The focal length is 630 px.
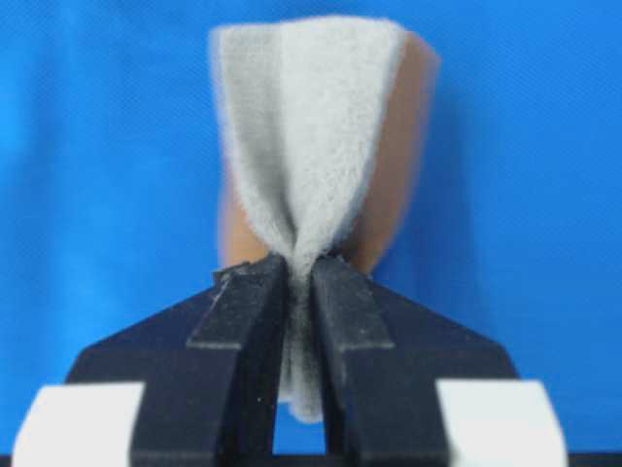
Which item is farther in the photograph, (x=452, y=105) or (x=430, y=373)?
(x=452, y=105)

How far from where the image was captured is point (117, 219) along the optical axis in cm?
19.3

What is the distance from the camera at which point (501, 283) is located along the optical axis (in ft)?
0.595

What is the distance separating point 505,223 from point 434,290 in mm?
28

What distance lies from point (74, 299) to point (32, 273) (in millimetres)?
16

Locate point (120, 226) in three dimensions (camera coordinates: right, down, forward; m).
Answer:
(-0.057, -0.005, 0.193)

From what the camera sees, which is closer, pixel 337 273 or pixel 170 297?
pixel 337 273

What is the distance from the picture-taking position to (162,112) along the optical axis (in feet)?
0.639

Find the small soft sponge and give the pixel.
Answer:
(311,136)

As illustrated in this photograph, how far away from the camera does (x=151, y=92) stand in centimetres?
19.5

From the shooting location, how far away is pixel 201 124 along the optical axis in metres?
0.194

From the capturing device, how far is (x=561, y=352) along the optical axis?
0.589 feet

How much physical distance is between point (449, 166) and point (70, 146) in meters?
0.115

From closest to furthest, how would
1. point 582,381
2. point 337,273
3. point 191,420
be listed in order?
1. point 191,420
2. point 337,273
3. point 582,381

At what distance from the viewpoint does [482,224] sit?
18.3cm

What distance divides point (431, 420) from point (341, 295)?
42mm

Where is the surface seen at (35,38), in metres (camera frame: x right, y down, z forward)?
(-0.085, -0.064, 0.198)

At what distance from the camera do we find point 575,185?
18.1 centimetres
